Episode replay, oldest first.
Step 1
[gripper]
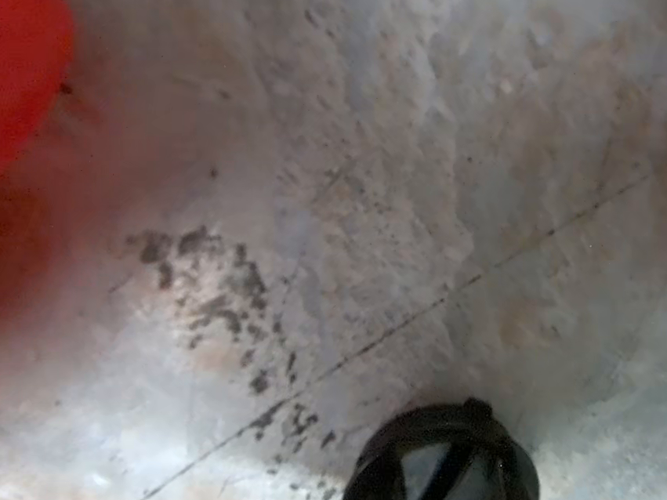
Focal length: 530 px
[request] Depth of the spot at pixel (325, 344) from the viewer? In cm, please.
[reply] 9
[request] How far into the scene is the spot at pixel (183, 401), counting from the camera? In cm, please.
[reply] 10
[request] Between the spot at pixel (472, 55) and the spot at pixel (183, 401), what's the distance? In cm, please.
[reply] 7
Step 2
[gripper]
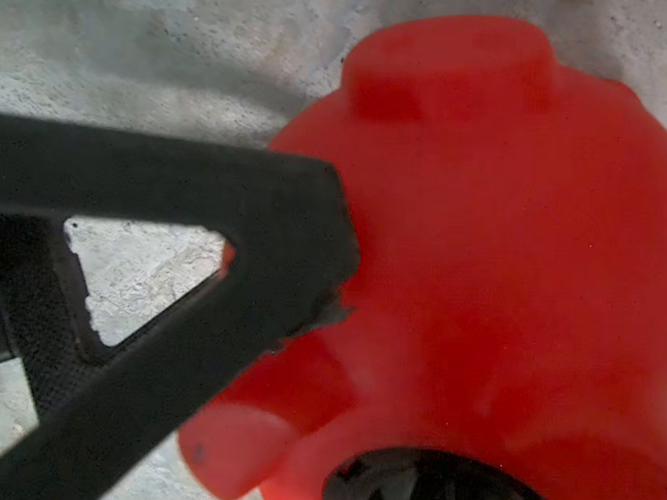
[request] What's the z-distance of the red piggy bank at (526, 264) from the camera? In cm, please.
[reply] 7
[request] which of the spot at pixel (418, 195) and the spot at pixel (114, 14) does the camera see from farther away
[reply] spot at pixel (114, 14)
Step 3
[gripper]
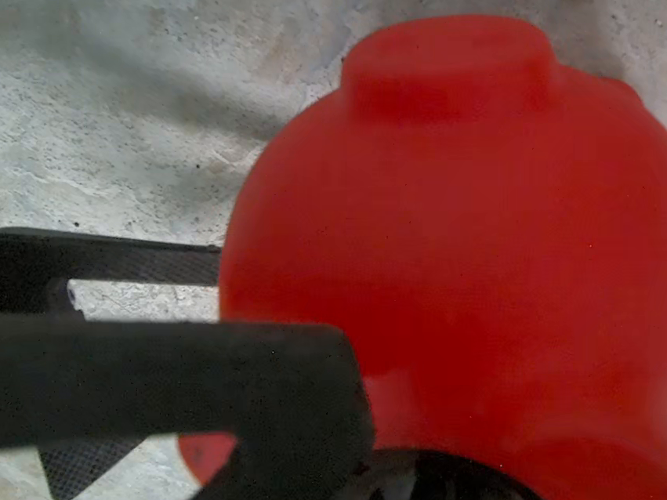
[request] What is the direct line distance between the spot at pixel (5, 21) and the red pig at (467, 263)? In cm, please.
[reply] 21
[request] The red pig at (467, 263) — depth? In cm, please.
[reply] 7
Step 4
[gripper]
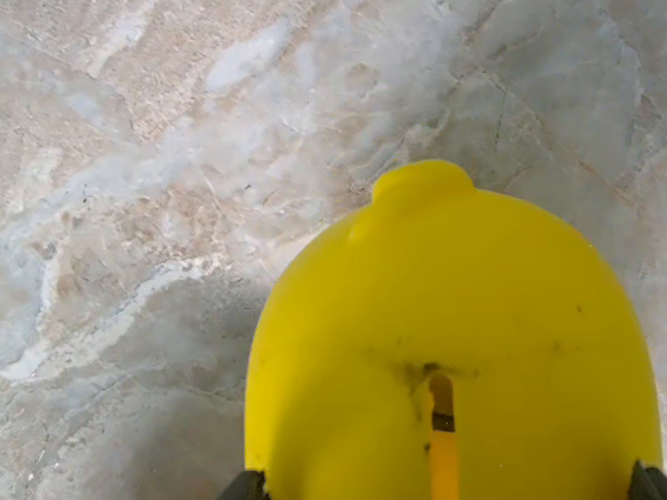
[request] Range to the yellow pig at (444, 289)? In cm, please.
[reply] 9
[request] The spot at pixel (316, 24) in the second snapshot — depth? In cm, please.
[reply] 17
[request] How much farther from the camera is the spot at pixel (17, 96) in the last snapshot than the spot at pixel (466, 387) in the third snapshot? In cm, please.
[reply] 15
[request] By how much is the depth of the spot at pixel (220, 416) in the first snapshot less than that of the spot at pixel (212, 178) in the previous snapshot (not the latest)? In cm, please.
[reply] 10
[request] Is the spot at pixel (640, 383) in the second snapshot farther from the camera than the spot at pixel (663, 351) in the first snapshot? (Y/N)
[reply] N
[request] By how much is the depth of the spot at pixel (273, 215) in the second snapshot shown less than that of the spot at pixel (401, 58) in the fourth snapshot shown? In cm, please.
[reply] 11
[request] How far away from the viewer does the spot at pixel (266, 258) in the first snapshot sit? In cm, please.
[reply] 8
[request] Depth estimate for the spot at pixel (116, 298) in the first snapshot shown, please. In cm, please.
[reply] 9
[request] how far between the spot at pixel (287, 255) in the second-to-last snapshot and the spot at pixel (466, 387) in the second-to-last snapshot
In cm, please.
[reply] 3
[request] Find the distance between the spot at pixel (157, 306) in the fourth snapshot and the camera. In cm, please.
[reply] 22
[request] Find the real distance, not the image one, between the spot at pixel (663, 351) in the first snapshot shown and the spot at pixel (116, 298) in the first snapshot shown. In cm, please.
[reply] 9
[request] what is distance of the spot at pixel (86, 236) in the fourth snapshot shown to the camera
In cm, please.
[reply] 22
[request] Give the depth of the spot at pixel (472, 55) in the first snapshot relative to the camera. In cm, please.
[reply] 7
